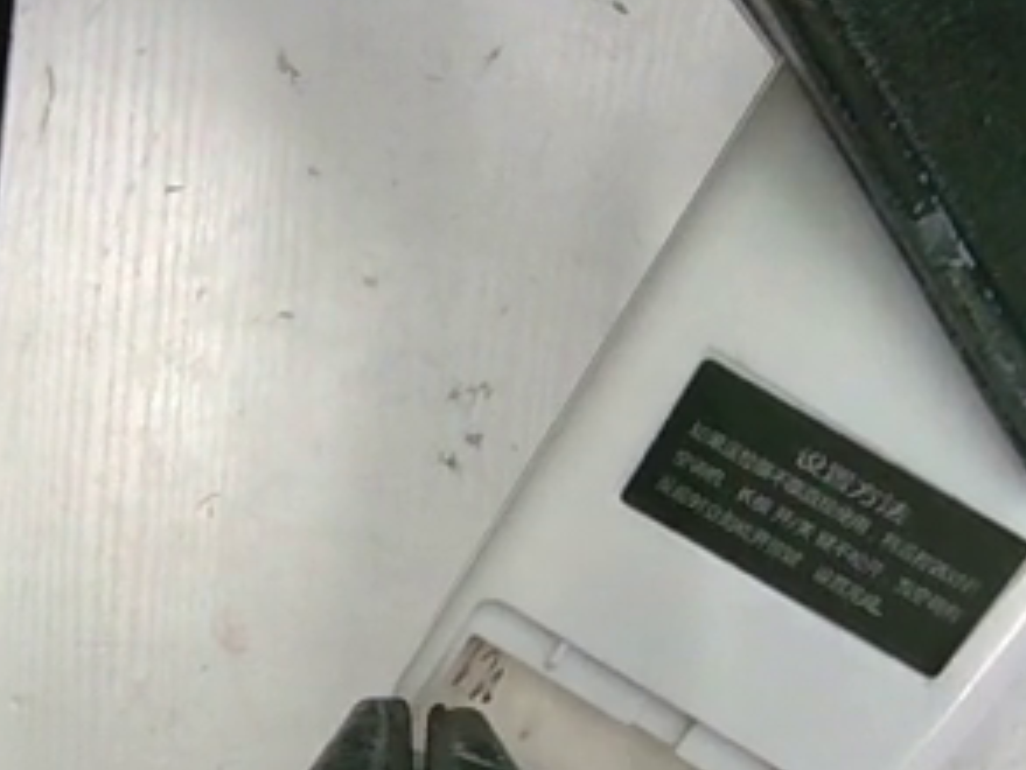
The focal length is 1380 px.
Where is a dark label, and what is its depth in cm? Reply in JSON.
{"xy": [828, 516], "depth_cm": 13.1}
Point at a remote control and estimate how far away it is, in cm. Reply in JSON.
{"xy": [730, 635], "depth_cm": 13.5}
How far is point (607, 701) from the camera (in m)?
0.140
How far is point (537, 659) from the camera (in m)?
0.139
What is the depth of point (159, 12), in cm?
32.4
